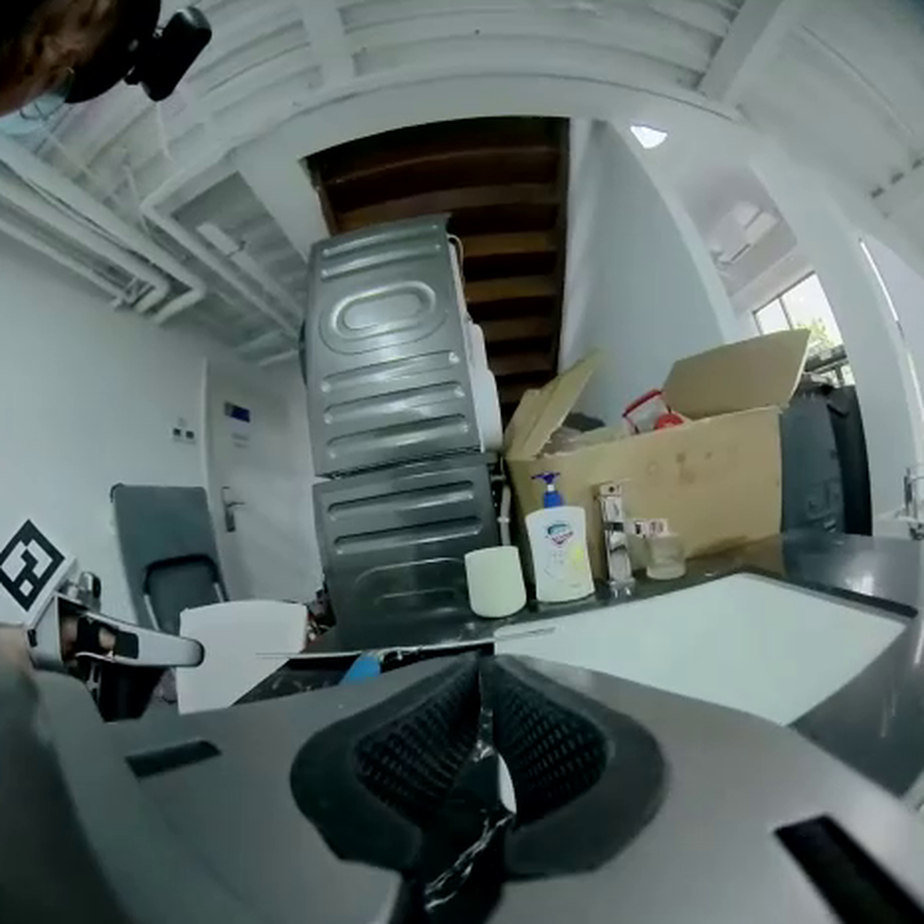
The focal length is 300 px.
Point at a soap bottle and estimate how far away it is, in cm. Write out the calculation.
Position in the image: (556, 529)
Edges: (529, 540), (584, 533)
Size in pixels = √((584 - 529)² + (540 - 533)²) = 55 px
Physical size ≈ 8.6 cm
Depth = focal length × physical size / size in pixels = 300 × 8.6 / 55 = 46.9 cm
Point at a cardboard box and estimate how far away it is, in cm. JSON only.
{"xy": [707, 471], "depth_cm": 49.7}
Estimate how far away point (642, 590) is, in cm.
44.1
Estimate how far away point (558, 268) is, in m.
1.560
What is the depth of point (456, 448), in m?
0.797
